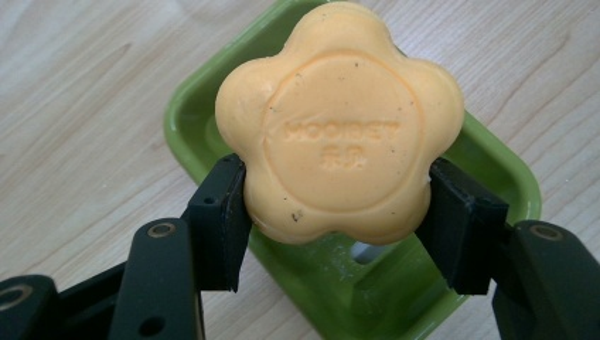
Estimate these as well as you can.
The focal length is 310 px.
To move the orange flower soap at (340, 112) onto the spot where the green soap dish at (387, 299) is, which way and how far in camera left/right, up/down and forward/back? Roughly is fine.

right by 0.03m / down by 0.06m / forward by 0.06m

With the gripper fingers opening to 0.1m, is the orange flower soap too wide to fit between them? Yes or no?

no

